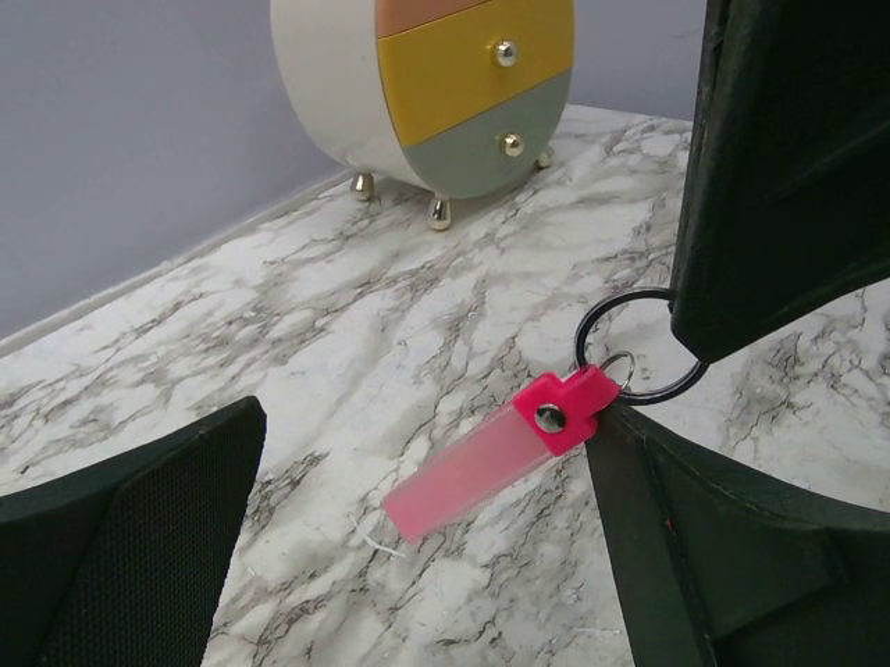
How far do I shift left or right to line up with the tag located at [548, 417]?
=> 31 millimeters to the right
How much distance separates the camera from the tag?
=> 134 millimeters
